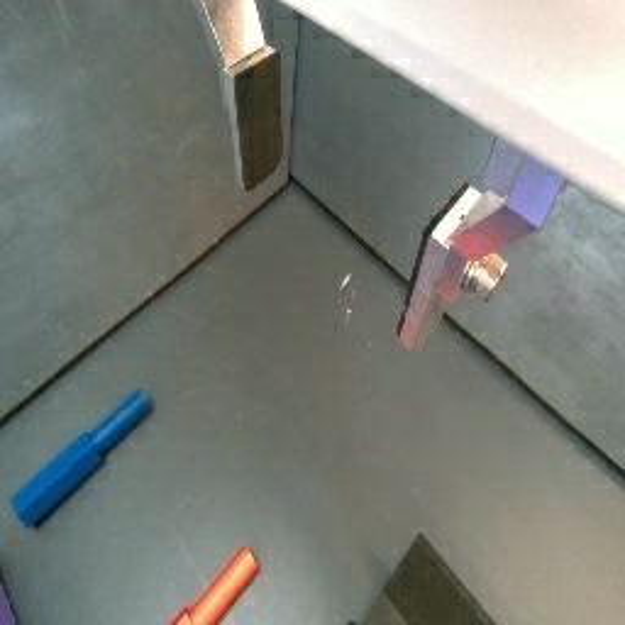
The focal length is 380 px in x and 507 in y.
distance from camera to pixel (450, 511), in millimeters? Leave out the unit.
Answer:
279
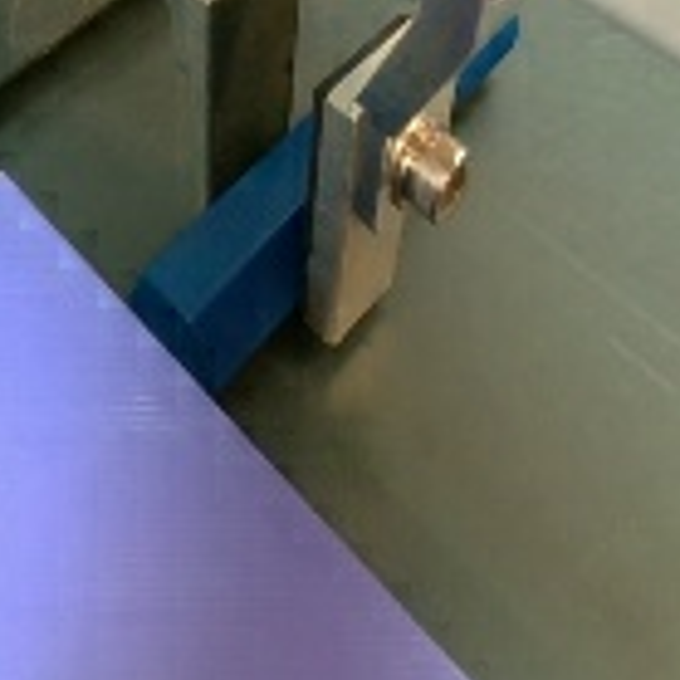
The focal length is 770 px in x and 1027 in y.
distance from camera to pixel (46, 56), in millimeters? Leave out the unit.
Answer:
180
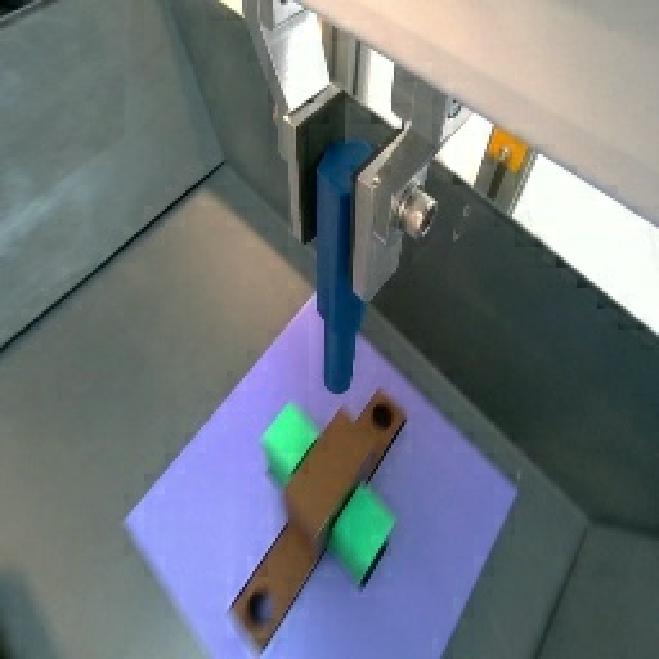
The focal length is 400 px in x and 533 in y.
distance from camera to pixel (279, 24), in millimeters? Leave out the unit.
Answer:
117
